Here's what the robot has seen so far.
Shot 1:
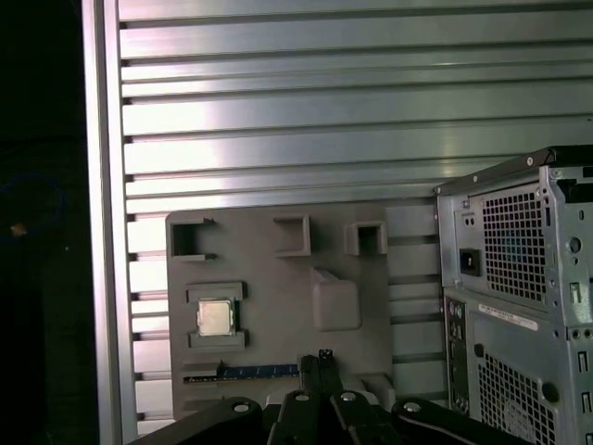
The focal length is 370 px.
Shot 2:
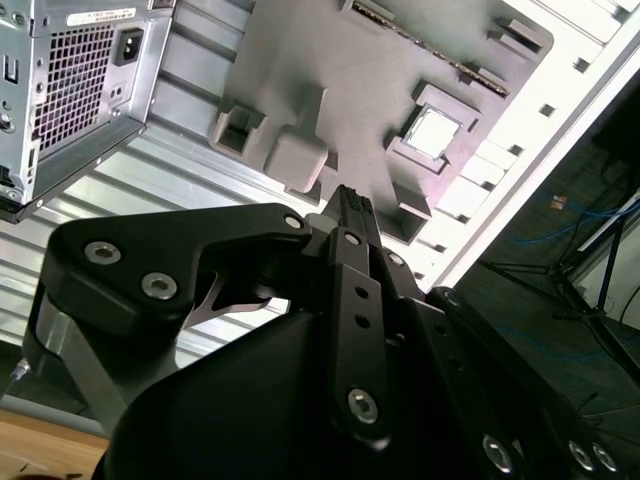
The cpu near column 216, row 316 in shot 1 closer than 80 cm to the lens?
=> yep
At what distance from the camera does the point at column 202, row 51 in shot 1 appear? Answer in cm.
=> 37.9 cm
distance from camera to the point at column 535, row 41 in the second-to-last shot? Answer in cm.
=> 38.7 cm
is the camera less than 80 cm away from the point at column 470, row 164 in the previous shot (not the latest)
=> yep
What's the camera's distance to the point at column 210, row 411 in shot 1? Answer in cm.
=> 10.1 cm
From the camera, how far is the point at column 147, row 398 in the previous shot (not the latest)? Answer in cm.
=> 36.4 cm
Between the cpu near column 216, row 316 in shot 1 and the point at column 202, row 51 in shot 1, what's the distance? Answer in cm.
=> 27.0 cm
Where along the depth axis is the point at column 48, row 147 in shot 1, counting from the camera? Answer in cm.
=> 121.3 cm
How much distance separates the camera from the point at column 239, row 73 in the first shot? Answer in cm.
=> 37.9 cm
